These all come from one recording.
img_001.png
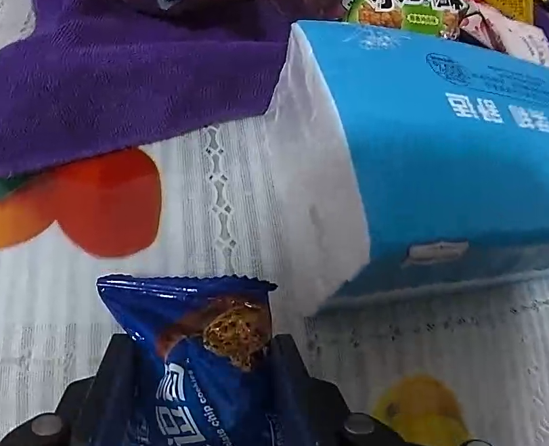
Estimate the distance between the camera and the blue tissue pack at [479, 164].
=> 0.105 meters
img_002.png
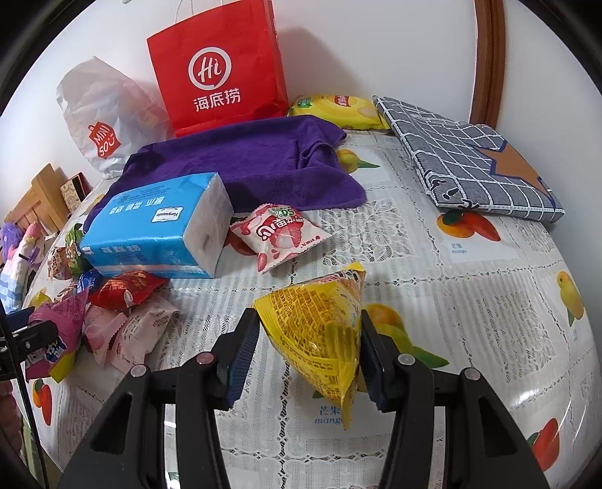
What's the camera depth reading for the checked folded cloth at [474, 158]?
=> 0.261 meters
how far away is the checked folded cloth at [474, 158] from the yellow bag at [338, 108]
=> 0.247 meters
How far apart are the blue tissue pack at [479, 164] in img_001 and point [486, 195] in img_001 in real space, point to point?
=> 0.009 meters
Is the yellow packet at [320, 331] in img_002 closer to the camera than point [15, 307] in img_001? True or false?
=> True
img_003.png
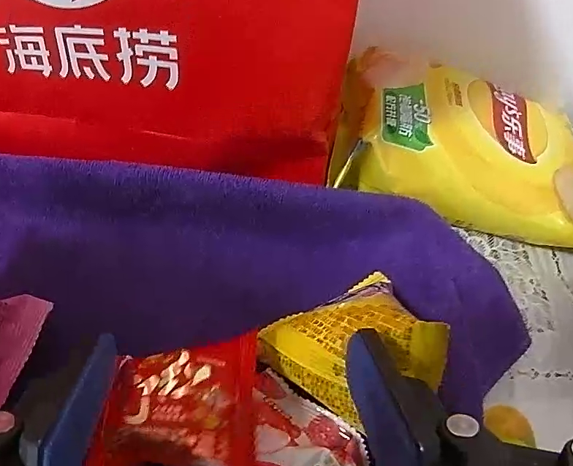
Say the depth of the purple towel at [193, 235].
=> 0.209 meters
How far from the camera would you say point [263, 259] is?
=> 0.207 meters
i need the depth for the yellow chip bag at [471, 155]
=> 0.219 meters
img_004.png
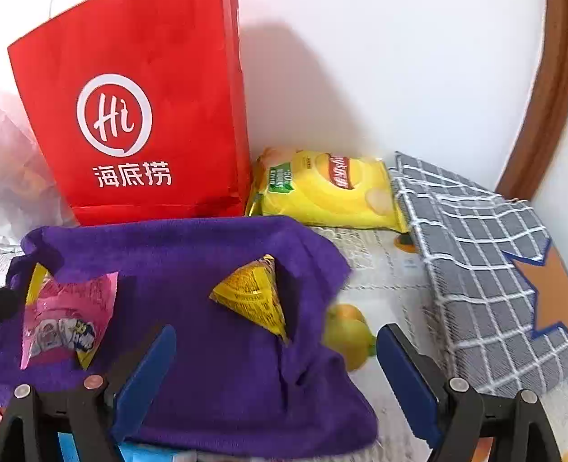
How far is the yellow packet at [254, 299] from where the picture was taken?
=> 0.194 meters
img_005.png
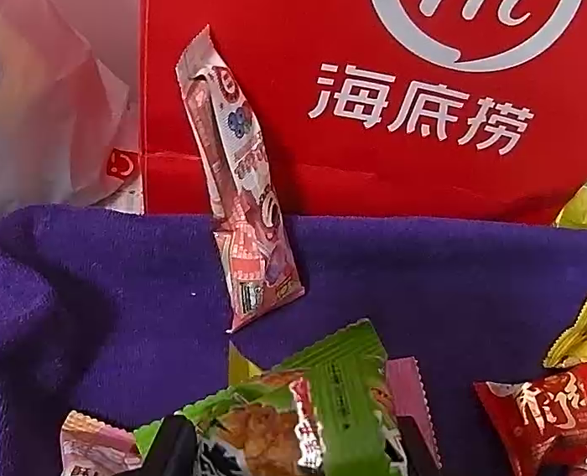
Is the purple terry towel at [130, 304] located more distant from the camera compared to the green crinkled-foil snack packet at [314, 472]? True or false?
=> True
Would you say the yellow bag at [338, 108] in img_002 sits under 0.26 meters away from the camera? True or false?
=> False
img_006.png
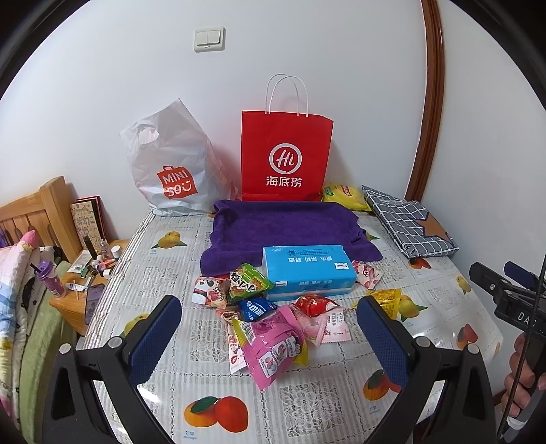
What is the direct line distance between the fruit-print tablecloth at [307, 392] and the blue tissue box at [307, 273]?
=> 0.184 meters
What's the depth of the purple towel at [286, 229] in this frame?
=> 0.518 meters
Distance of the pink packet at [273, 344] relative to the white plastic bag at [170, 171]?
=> 0.442 meters
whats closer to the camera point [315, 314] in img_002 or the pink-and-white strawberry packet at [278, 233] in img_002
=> Point [315, 314] in img_002
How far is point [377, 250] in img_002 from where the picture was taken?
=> 0.185 meters
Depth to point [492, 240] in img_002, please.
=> 0.180 meters
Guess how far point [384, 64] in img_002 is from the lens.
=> 0.343 meters
